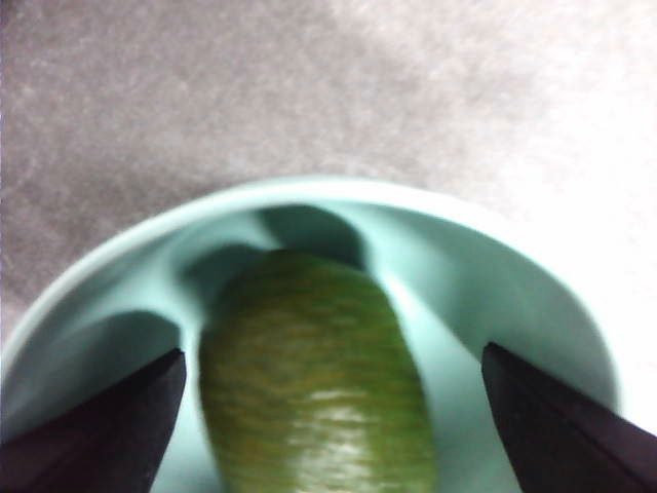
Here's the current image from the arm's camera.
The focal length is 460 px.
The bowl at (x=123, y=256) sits 12cm from the camera.
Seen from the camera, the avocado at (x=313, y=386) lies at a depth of 9cm.
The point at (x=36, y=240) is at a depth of 13cm.
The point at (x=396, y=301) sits 14cm from the camera.
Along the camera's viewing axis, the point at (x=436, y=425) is 14cm out.
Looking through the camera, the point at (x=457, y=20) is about 12cm away.
